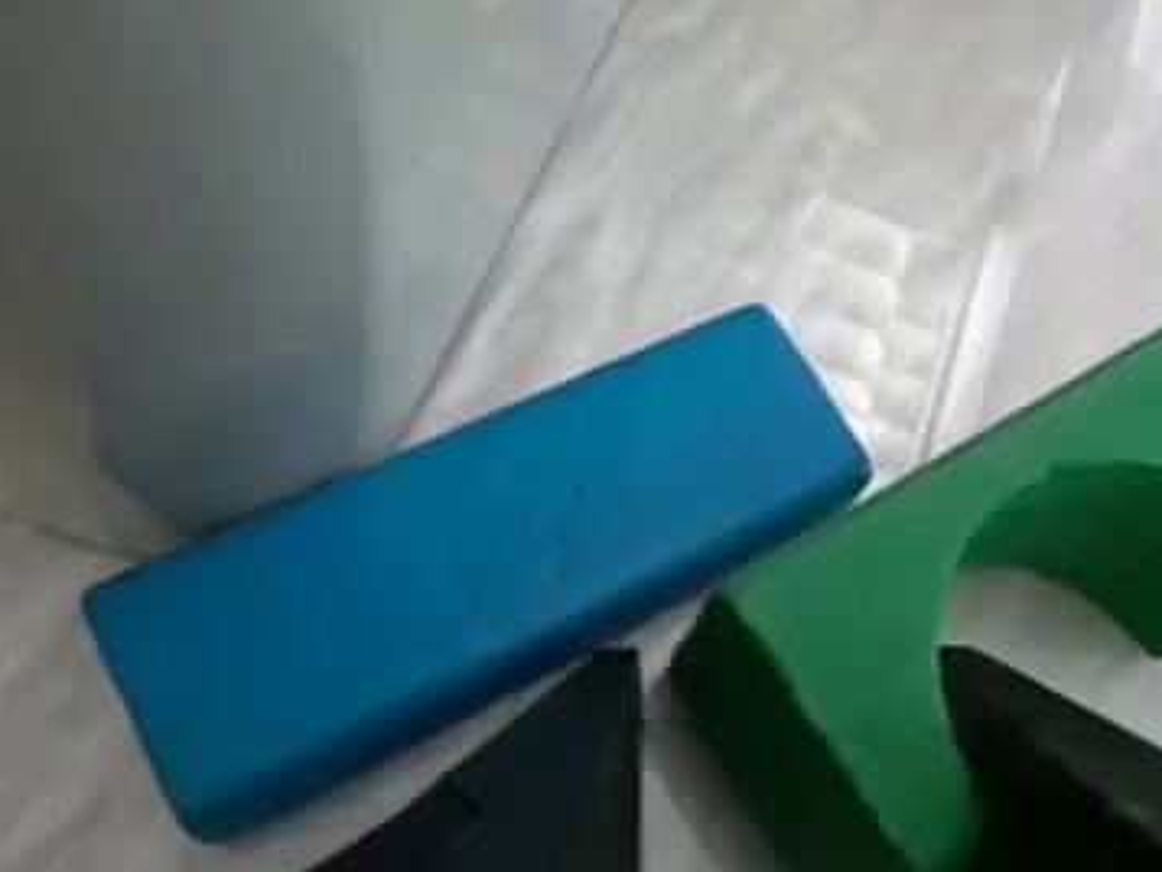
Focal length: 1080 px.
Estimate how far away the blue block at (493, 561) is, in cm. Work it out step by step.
Real span ≈ 7.4 cm
Endpoints: (133, 724), (834, 409)
Span in pixels = √((834 - 133)² + (724 - 409)²) = 769 px
Depth = focal length · real span / span in pixels = 1080 · 7.4 / 769 = 10.4 cm
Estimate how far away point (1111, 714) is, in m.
0.126
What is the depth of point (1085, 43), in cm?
17.0
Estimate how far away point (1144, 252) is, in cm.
15.5
